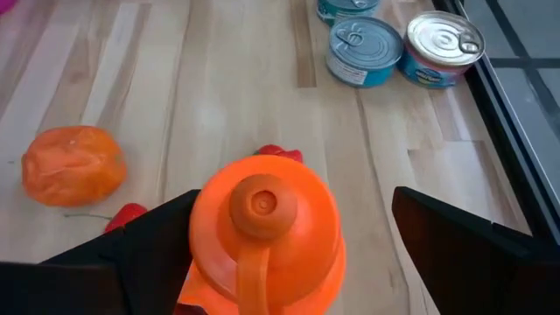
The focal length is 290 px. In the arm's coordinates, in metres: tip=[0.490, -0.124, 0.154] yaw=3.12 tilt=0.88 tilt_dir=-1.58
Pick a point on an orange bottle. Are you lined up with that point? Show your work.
Orange bottle: at (267, 270)
Where the gripper would land if it went straight down: (306, 204)
Offset right in the image ≈ -0.013 m
Offset up in the image ≈ -0.027 m
Image right, in the arm's axes = (cos(yaw), sin(yaw)) = (cos(3.12), sin(3.12)) = (-1.000, 0.022)
Image up, in the arm's axes = (-sin(yaw), cos(yaw)) = (-0.022, -1.000)
Move = offset right × image right + offset up × image up = -0.013 × (-1.000, 0.022) + (-0.027) × (-0.022, -1.000) = (0.014, 0.027) m
Goal = tip + move = (0.490, -0.124) + (0.014, 0.027) = (0.504, -0.097) m
Distance to move = √(0.014² + 0.027²) = 0.030 m
Lined up (within 0.02 m)? 0.030 ≥ 0.02, so no
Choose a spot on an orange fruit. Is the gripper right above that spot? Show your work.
Orange fruit: at (73, 161)
Where the gripper would land if it went straight down: (306, 204)
Offset right in the image ≈ -0.177 m
Offset up in the image ≈ 0.068 m
Image right, in the arm's axes = (cos(yaw), sin(yaw)) = (cos(3.12), sin(3.12)) = (-1.000, 0.022)
Image up, in the arm's axes = (-sin(yaw), cos(yaw)) = (-0.022, -1.000)
Move = offset right × image right + offset up × image up = -0.177 × (-1.000, 0.022) + 0.068 × (-0.022, -1.000) = (0.176, -0.072) m
Goal = tip + move = (0.490, -0.124) + (0.176, -0.072) = (0.666, -0.196) m
Distance to move = √(0.176² + (-0.072)²) = 0.190 m
Lined up (within 0.02 m)? 0.190 ≥ 0.02, so no
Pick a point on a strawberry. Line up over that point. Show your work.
Strawberry: at (135, 208)
Where the gripper would land if it went straight down: (306, 204)
Offset right in the image ≈ -0.135 m
Offset up in the image ≈ 0.041 m
Image right, in the arm's axes = (cos(yaw), sin(yaw)) = (cos(3.12), sin(3.12)) = (-1.000, 0.022)
Image up, in the arm's axes = (-sin(yaw), cos(yaw)) = (-0.022, -1.000)
Move = offset right × image right + offset up × image up = -0.135 × (-1.000, 0.022) + 0.041 × (-0.022, -1.000) = (0.134, -0.044) m
Goal = tip + move = (0.490, -0.124) + (0.134, -0.044) = (0.624, -0.168) m
Distance to move = √(0.134² + (-0.044)²) = 0.141 m
Lined up before moving (within 0.02 m)? 0.141 ≥ 0.02, so no
